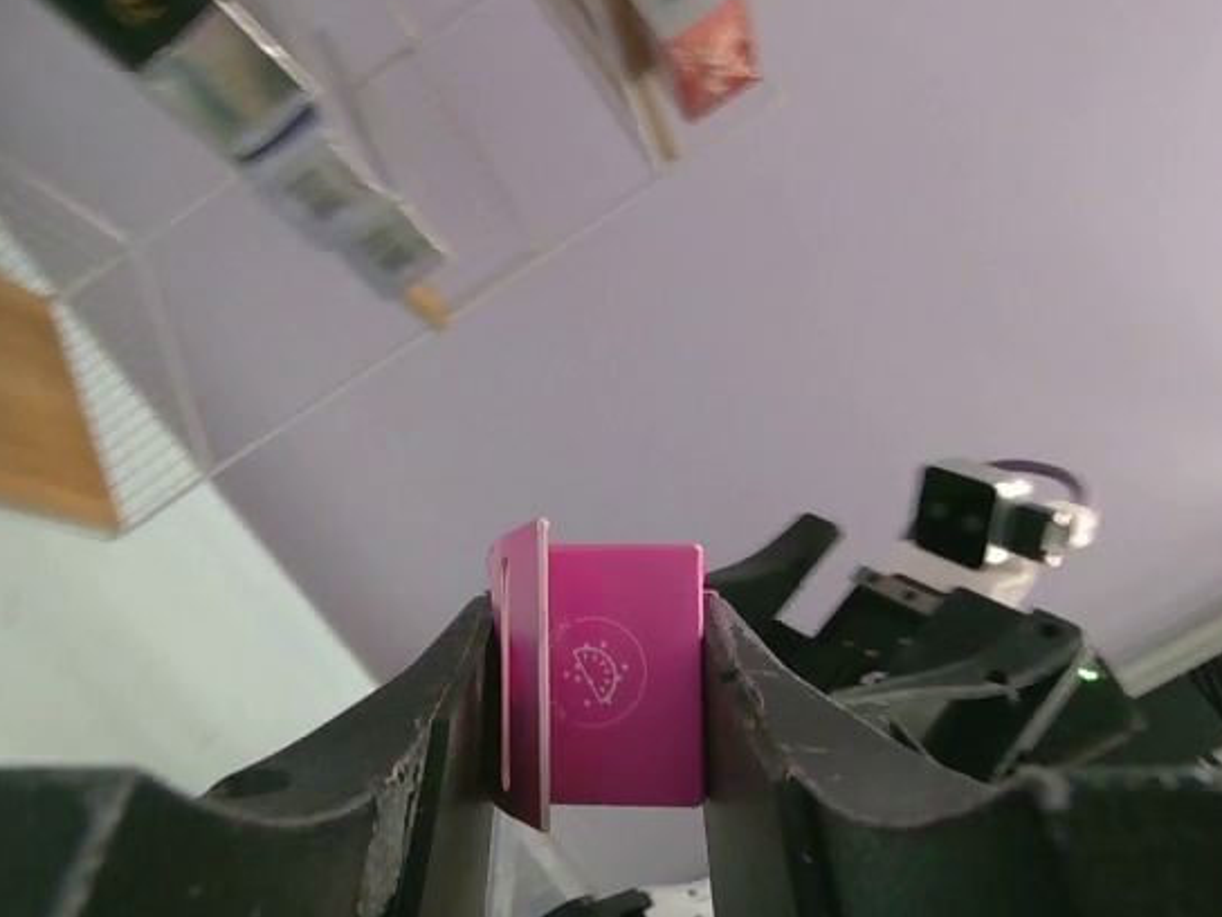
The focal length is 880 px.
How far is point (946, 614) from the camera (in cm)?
35.4
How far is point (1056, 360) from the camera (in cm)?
77.2
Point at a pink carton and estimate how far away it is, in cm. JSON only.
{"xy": [598, 621], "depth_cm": 12.6}
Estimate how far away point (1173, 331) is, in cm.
77.0
